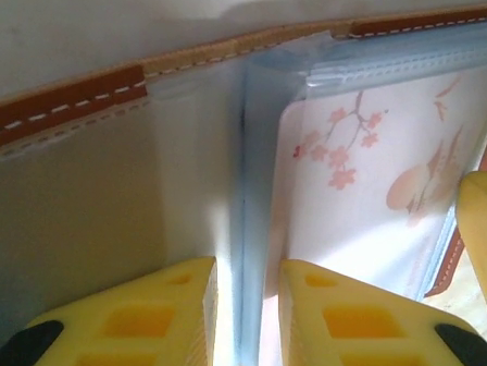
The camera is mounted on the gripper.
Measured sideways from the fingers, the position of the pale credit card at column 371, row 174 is 26 mm to the right.
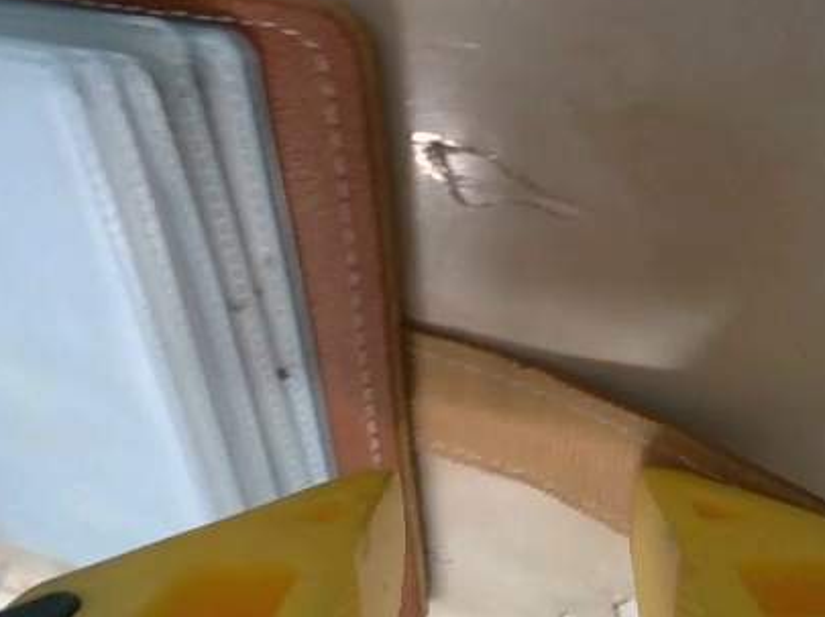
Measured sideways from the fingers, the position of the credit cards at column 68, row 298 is 54 mm to the left.
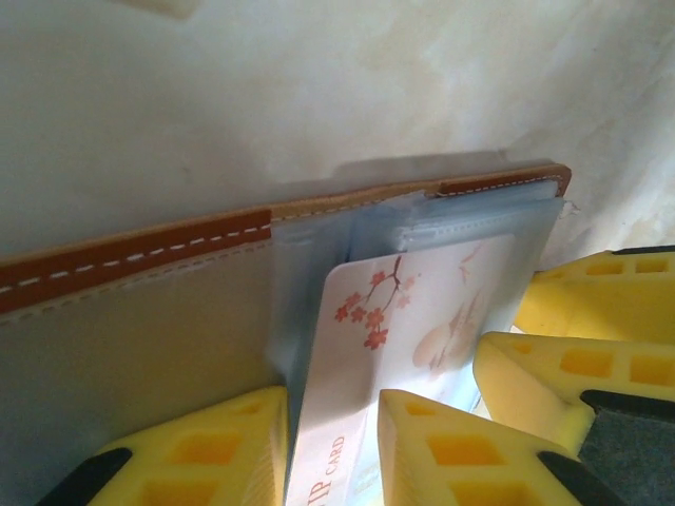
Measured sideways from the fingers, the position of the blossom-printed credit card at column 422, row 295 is 19 mm to the right.
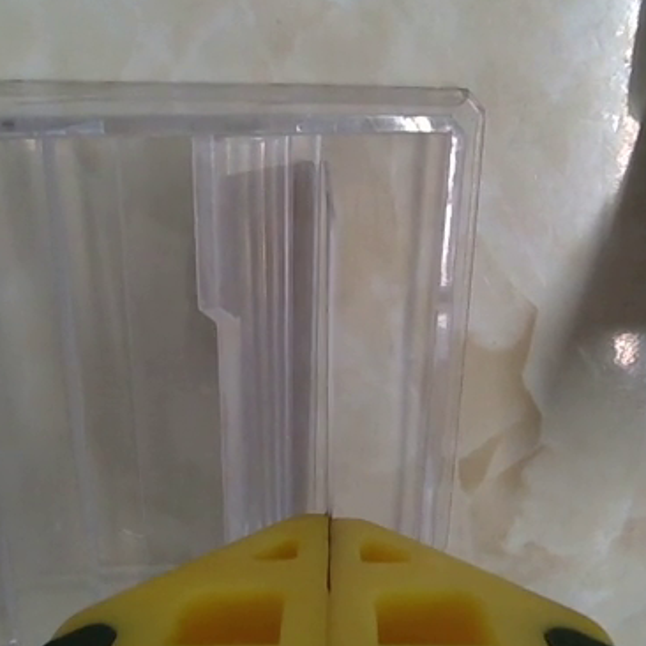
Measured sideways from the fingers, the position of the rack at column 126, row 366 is 42 mm to the left.
